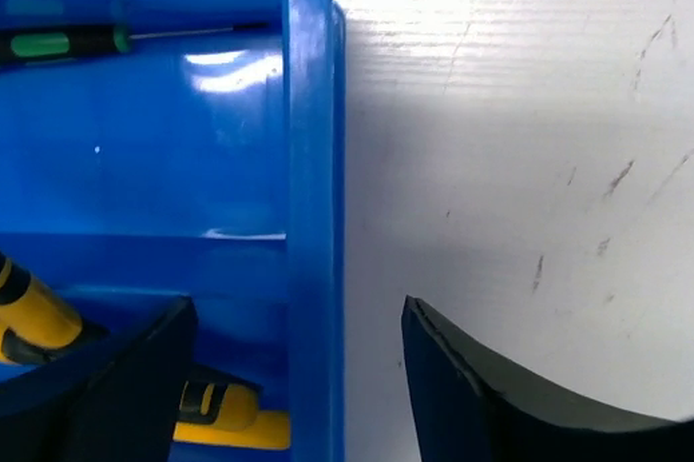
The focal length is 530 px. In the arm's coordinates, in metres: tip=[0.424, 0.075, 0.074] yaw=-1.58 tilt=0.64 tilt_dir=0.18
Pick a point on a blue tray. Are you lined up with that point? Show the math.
Blue tray: pixel (166, 170)
Going straight down, the gripper lands at: (297, 310)
Error right in the picture ≈ -0.061 m
Error up in the picture ≈ 0.033 m
Picture right, in the arm's axes = (cos(yaw), sin(yaw)) = (cos(-1.58), sin(-1.58)) = (-0.009, -1.000)
Picture up, in the arm's axes = (-sin(yaw), cos(yaw)) = (1.000, -0.009)
Move = error right × picture right + error up × picture up = -0.061 × (-0.009, -1.000) + 0.033 × (1.000, -0.009) = (0.034, 0.061) m
Target = tip + move = (0.424, 0.075) + (0.034, 0.061) = (0.458, 0.136) m
Distance to move = √(0.034² + 0.061²) = 0.070 m
Lined up (within 0.02 m)? 0.070 ≥ 0.02, so no
